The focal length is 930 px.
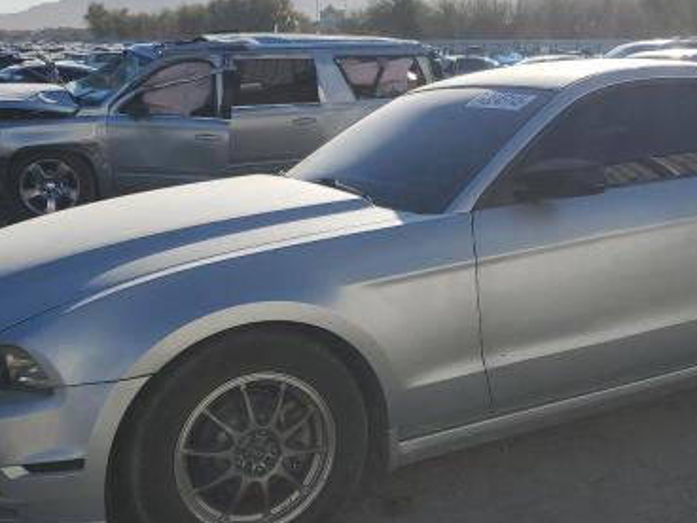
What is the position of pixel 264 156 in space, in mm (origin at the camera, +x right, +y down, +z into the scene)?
(-798, -1001, 9112)

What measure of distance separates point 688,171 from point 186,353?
2.24 meters

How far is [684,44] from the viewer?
68.6ft

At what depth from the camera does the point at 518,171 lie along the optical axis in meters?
3.53

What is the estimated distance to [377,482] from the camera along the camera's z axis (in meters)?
3.77

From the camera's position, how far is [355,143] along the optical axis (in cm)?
437

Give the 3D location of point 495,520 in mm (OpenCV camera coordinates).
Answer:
(544, 959, 3388)

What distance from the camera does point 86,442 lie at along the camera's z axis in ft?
9.48

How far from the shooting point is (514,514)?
3.42 meters

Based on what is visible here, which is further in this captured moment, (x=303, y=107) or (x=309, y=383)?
(x=303, y=107)

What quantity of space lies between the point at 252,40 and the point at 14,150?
258cm

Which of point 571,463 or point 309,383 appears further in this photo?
point 571,463

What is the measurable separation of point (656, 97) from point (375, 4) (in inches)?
3023

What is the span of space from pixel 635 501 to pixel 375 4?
3058 inches

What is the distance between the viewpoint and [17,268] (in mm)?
3335

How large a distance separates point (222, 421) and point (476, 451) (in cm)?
137

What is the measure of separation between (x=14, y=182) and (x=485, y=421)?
24.2ft

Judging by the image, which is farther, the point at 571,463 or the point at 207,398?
the point at 571,463

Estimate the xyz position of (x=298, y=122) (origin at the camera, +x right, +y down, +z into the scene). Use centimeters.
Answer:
(-47, -132, 908)

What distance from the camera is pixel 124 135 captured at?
950cm

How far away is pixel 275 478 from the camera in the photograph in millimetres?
3187

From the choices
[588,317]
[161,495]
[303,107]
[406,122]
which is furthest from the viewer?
[303,107]

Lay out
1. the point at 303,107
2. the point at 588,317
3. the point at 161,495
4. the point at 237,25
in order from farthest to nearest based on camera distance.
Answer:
1. the point at 237,25
2. the point at 303,107
3. the point at 588,317
4. the point at 161,495
